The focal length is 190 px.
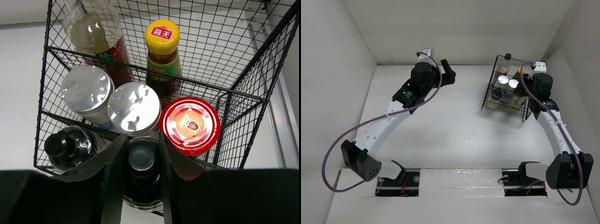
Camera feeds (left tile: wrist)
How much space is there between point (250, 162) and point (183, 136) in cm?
22.5

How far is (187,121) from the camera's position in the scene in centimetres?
19.4

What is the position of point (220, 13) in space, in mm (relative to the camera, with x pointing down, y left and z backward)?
(-246, -170, -449)

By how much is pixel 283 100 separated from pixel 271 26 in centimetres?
20.0

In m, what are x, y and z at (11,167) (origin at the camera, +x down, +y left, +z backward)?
(0.110, 0.285, -0.373)

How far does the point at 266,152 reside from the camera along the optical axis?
34.5 centimetres

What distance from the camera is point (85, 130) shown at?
0.23 metres

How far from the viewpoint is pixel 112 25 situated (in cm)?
19.9

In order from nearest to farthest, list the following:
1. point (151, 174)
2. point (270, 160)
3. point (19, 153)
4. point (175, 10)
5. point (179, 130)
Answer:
point (151, 174) < point (179, 130) < point (270, 160) < point (19, 153) < point (175, 10)

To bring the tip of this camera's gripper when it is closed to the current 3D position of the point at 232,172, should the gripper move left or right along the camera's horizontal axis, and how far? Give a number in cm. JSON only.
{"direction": "right", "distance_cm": 2.0}

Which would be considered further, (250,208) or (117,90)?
(117,90)

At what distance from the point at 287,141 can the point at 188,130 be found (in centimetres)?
28.4

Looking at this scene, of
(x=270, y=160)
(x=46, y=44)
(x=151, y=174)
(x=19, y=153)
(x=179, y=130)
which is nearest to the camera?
(x=151, y=174)

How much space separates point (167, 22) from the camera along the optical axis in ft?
0.56

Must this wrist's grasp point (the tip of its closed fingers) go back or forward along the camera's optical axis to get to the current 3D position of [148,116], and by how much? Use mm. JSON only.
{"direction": "forward", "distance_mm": 40}

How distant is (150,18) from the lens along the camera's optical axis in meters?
0.46

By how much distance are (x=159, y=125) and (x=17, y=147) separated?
352mm

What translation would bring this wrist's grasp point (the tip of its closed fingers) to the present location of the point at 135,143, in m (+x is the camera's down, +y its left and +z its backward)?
(0.000, 0.005, 0.026)

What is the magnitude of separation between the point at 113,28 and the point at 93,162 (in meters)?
0.16

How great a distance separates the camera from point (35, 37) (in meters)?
0.47

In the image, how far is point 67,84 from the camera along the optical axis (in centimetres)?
20.5

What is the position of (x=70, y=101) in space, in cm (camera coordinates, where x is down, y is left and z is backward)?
(-1.2, 8.6, -19.8)

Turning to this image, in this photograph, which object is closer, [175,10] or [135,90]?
[135,90]

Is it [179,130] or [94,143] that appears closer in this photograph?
[179,130]

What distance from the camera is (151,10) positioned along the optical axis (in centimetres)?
46.9

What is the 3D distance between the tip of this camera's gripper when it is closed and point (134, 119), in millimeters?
43

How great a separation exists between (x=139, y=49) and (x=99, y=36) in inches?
9.65
